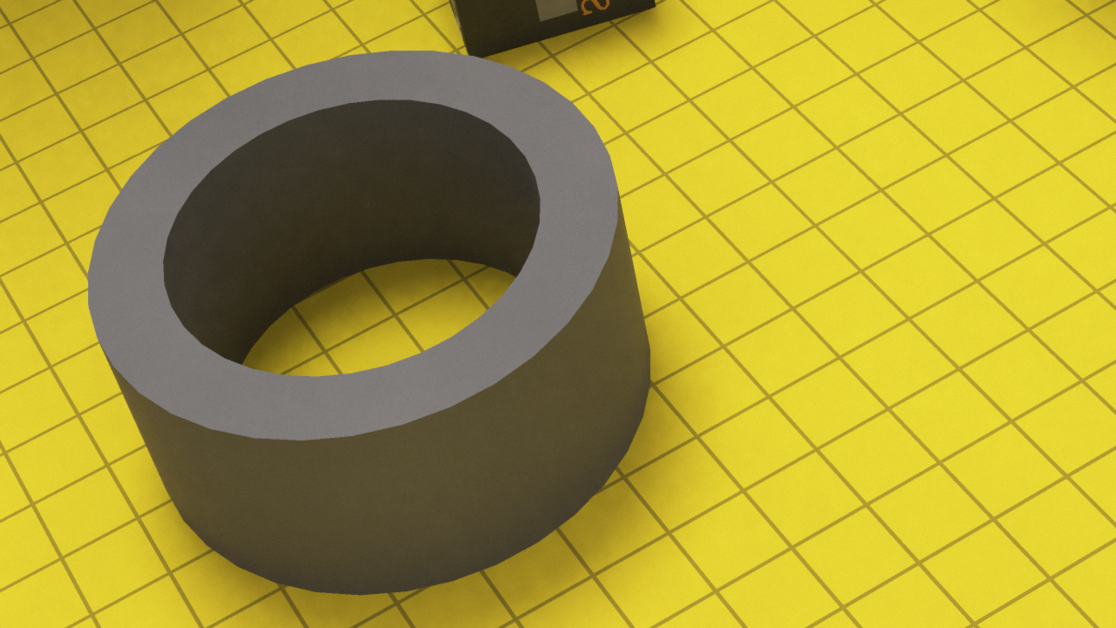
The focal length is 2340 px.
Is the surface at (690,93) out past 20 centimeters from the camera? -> Yes
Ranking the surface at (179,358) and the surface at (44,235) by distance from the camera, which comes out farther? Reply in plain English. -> I think the surface at (44,235).
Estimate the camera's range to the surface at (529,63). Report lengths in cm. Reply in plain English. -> The surface at (529,63) sits about 56.1 centimeters away.
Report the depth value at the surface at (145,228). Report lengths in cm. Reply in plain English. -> The camera is 47.2 centimeters from the surface at (145,228).
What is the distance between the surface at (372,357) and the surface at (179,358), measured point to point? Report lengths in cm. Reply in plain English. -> Straight line: 6.7 centimeters.
